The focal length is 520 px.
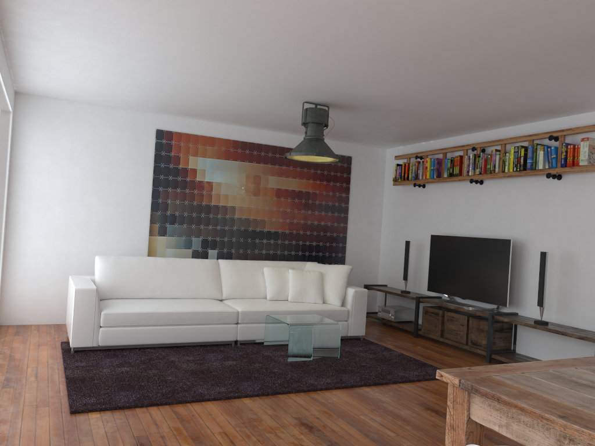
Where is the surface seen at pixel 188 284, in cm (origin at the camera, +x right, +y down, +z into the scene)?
(-117, 66, 552)

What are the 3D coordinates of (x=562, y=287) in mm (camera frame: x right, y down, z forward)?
(2554, 620, 4973)

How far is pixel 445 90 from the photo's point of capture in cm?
441

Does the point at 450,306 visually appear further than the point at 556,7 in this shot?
Yes

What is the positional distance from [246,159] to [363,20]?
3805 millimetres

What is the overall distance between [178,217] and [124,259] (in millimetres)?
1097

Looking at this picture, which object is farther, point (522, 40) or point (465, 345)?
point (465, 345)

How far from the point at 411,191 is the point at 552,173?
2.30m

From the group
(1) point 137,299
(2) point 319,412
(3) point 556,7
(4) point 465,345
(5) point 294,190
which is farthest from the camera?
(5) point 294,190

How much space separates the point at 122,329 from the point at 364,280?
3.85 meters

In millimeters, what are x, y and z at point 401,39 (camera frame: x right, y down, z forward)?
(669, -1186, 3324)

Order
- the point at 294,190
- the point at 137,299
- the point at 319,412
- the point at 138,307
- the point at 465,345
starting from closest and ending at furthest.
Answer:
the point at 319,412 → the point at 138,307 → the point at 137,299 → the point at 465,345 → the point at 294,190

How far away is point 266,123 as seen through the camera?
6.34 metres

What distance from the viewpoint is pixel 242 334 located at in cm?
519

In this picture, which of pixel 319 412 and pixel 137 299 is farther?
pixel 137 299

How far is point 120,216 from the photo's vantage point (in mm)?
6033

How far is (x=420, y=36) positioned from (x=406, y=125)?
106 inches

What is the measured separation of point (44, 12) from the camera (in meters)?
3.27

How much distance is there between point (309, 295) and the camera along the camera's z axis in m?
5.77

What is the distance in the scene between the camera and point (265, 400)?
3687 mm

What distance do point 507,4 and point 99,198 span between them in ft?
15.5

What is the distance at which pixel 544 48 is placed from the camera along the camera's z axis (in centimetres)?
332

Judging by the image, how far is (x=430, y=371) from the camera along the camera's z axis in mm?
4691
